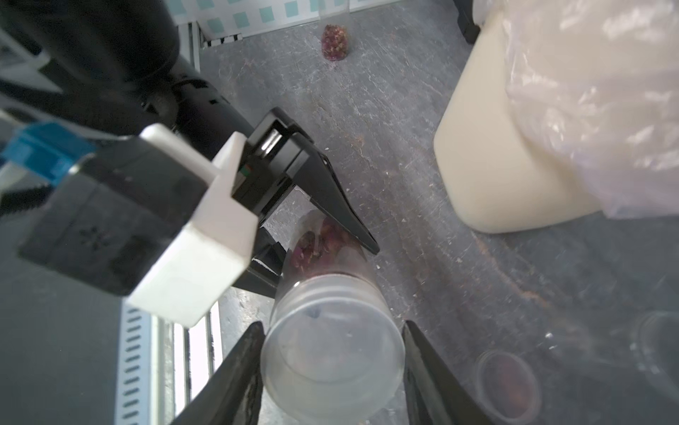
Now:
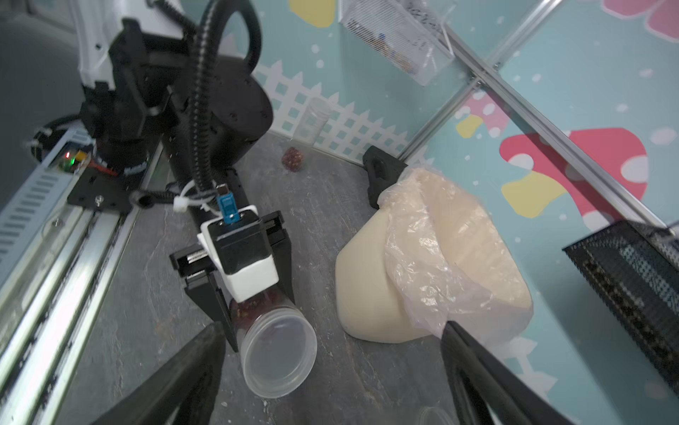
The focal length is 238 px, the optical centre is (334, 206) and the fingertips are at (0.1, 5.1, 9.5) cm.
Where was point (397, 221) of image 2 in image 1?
[526, 23]
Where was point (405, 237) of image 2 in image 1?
[557, 43]
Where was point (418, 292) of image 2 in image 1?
[622, 149]
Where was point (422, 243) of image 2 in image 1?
[617, 29]
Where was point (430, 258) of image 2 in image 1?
[650, 53]
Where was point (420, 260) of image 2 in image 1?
[614, 74]
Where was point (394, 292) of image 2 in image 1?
[548, 164]
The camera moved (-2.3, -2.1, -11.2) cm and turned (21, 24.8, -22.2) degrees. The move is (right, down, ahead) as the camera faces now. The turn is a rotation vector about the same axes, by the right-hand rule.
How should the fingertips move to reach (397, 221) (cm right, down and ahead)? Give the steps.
Match in image 1: (526, 23)
Lens distortion: small, but non-square pixels can throw off triangulation
Depth ≈ 33.9 cm
Right of the camera = (x − centre x) × depth / focal length = (397 − 334) × 33.9 / 238 = 9.0 cm
Down from the camera = (y − centre y) × depth / focal length = (221 − 206) × 33.9 / 238 = 2.1 cm
From the fingertips = (right, down, depth) − fingertips = (9.0, 2.1, 33.9) − (0.1, 5.1, 9.5) = (8.9, -3.0, 24.4) cm
Between the fingers? no
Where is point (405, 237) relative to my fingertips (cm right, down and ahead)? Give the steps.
Match in image 1: (557, 43)
Lens distortion: small, but non-square pixels can throw off triangulation
Depth ≈ 31.2 cm
Right of the camera ≈ 9.4 cm
Down from the camera ≈ 3.8 cm
From the fingertips = (right, down, depth) − fingertips = (9.4, 3.8, 31.2) − (0.1, 5.1, 9.5) = (9.3, -1.3, 21.7) cm
Between the fingers? no
